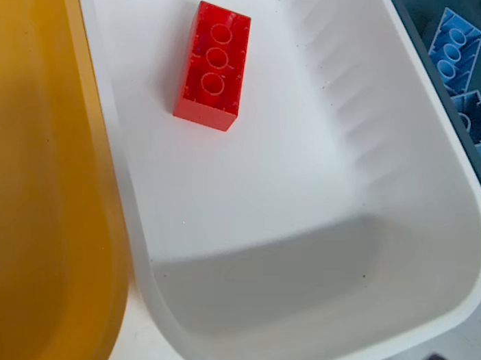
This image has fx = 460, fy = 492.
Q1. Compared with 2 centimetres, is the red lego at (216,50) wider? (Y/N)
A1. Y

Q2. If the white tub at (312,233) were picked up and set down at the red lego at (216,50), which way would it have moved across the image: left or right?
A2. left

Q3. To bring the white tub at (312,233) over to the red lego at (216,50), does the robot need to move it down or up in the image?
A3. up

